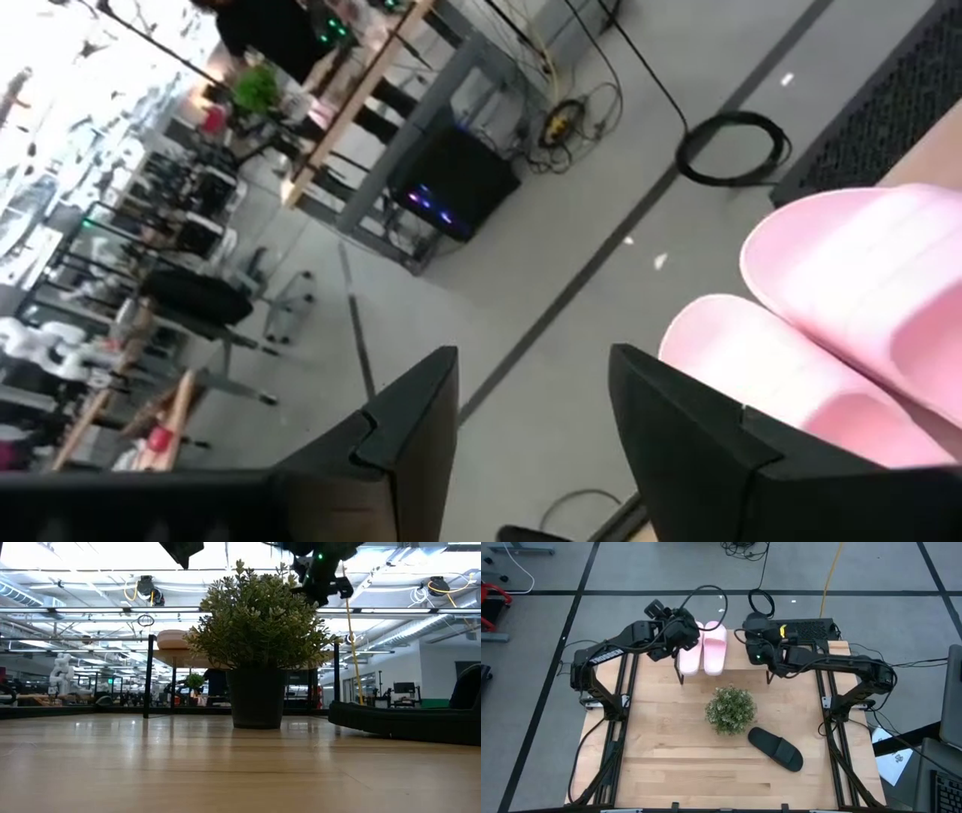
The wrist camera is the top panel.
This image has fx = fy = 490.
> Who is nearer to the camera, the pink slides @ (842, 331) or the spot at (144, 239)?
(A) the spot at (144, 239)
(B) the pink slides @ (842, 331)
(B)
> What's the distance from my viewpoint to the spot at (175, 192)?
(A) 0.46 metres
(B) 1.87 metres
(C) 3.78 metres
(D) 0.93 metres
(C)
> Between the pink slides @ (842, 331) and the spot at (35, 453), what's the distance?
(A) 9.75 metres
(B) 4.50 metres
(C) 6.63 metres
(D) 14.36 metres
(B)
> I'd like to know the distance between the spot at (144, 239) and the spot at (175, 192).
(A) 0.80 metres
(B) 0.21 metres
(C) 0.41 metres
(C)
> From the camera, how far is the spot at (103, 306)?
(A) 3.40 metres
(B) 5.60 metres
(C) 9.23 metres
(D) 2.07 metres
(A)
